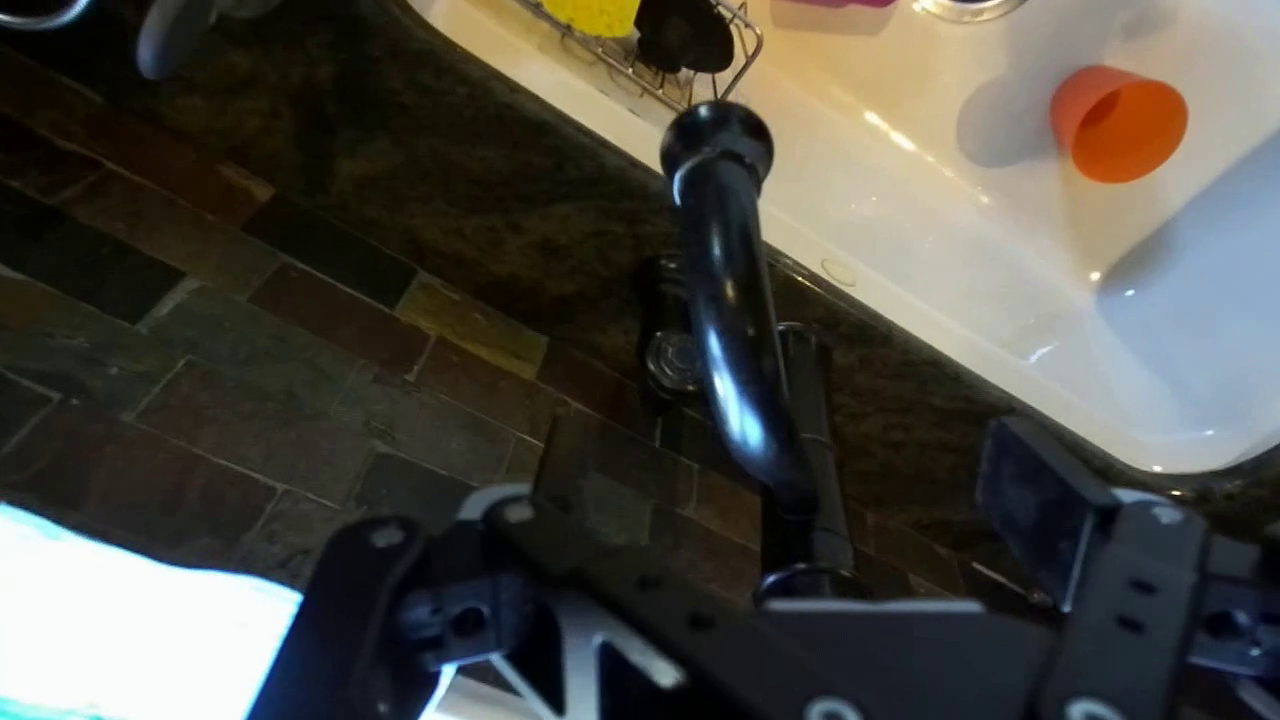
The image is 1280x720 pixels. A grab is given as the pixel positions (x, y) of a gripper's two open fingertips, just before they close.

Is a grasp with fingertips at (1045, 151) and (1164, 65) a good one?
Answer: Yes

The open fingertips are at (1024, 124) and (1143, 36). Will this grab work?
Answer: No

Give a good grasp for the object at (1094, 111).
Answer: [[1065, 173], [1168, 70]]

